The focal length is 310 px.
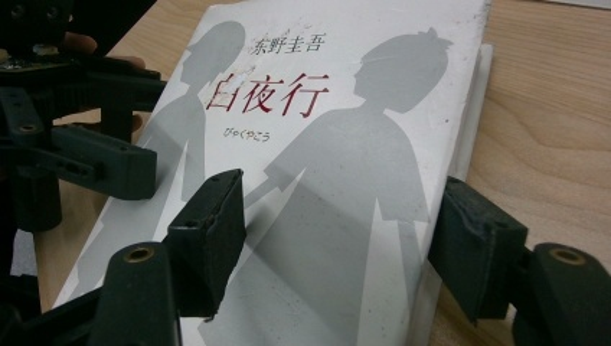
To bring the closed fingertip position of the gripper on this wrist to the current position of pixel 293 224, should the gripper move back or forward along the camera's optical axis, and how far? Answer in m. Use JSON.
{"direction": "back", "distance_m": 0.023}

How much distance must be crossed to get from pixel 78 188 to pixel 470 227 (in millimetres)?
308

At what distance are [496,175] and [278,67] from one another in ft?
0.309

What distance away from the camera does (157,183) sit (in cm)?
13.6

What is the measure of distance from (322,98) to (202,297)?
66 millimetres

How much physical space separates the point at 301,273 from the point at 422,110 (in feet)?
0.179

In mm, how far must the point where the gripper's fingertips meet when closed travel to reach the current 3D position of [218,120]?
54

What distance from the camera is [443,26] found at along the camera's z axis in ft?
0.309

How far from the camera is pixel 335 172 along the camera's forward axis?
0.091m

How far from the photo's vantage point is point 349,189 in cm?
8.7

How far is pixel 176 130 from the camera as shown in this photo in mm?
145

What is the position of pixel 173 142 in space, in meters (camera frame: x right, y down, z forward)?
(-0.059, -0.014, 0.141)

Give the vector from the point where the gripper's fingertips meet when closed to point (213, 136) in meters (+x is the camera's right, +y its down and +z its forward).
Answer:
(-0.045, -0.021, 0.012)

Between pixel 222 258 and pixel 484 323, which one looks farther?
pixel 484 323

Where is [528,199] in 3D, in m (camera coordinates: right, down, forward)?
(0.082, 0.010, 0.114)

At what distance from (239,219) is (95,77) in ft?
0.529

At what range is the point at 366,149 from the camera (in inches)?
3.49

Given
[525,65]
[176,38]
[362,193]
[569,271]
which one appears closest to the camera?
[569,271]

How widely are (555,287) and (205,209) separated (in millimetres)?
69

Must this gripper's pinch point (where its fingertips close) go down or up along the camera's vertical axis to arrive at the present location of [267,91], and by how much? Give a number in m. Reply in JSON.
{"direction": "up", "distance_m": 0.037}

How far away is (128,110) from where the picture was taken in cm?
19.8

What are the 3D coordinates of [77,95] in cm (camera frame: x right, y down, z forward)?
(-13.3, -4.5, 18.2)

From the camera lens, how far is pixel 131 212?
0.461 feet

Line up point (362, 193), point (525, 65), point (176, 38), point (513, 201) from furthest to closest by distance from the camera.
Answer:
point (176, 38) > point (525, 65) > point (513, 201) > point (362, 193)

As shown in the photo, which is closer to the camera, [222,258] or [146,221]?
[222,258]

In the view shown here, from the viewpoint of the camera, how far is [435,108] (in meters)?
0.084
